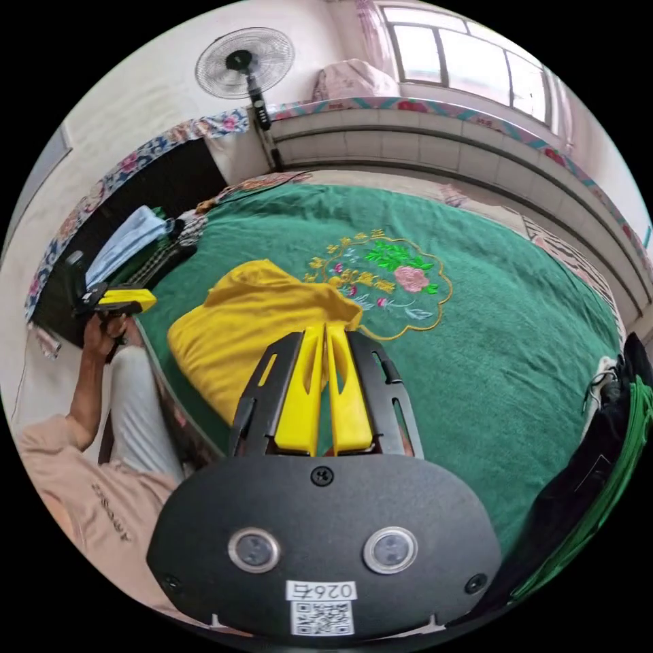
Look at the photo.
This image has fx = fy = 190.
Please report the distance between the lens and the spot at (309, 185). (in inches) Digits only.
26.4
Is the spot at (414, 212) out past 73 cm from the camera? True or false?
False.
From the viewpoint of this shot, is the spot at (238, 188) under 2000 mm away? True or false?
True.
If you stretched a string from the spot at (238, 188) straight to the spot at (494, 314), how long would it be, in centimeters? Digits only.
129.1
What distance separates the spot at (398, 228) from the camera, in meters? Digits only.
0.452
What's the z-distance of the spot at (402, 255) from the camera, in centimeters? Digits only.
41.4
